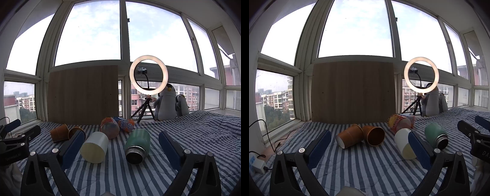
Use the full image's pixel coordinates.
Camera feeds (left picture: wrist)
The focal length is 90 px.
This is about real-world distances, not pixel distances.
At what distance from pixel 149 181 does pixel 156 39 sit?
0.973m

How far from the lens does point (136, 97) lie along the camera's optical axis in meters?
0.717

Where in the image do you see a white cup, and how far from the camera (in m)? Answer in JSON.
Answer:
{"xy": [95, 149], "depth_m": 0.220}

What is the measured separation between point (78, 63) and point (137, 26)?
24.90 inches

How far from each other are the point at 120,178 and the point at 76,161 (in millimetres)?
144

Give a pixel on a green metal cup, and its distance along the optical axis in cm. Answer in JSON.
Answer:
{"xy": [137, 144], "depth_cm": 22.8}

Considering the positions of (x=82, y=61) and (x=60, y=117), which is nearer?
(x=60, y=117)

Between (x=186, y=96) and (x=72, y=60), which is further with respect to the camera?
(x=186, y=96)

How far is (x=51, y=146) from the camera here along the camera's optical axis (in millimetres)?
265

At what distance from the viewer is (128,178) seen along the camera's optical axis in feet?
0.554

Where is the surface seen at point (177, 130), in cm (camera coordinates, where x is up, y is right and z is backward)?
(-14.1, 30.5, -42.5)

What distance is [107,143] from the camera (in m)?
0.284

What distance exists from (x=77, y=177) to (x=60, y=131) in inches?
9.07

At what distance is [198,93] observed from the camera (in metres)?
0.801

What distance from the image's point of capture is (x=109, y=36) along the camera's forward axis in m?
0.630

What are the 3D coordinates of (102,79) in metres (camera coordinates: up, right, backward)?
(0.167, -0.123, -0.595)

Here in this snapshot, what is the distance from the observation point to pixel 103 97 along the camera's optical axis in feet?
1.943

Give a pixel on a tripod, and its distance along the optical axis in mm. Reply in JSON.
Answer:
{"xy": [144, 110], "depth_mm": 604}

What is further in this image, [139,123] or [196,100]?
[196,100]

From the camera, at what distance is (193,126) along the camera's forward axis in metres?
0.423
